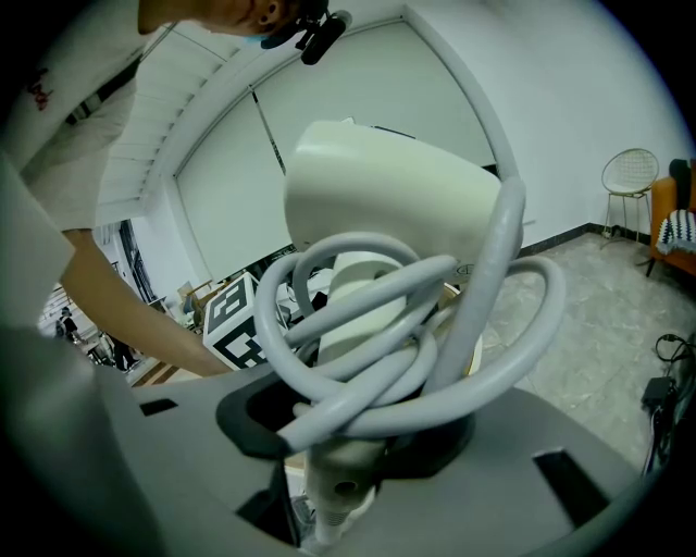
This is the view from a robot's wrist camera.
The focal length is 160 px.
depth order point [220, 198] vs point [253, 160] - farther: point [220, 198]
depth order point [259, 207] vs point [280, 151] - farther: point [259, 207]
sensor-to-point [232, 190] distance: 1.47 metres
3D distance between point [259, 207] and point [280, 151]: 0.57 metres
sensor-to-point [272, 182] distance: 1.36 metres
